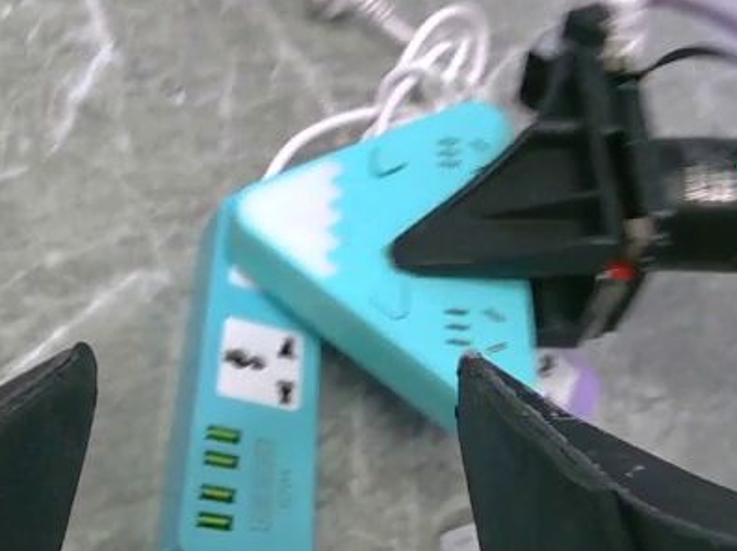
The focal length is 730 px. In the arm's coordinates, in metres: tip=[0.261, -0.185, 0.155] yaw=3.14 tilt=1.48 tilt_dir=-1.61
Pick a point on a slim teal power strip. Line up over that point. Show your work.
Slim teal power strip: pixel (238, 499)
Where the gripper would land: (112, 535)
Gap right in the image ≈ 0.035 m
Gap up in the image ≈ 0.010 m
Image right, in the arm's axes = (cos(yaw), sin(yaw)) = (cos(3.14), sin(3.14)) = (-1.000, 0.002)
Image up, in the arm's axes = (-sin(yaw), cos(yaw)) = (-0.002, -1.000)
Move = gap right × image right + gap up × image up = 0.035 × (-1.000, 0.002) + 0.010 × (-0.002, -1.000) = (-0.035, -0.010) m
Target = tip + move = (0.261, -0.185) + (-0.035, -0.010) = (0.226, -0.195) m
Distance to move = √((-0.035)² + (-0.010)²) = 0.036 m
Lined up before moving (within 0.02 m)? 0.036 ≥ 0.02, so no
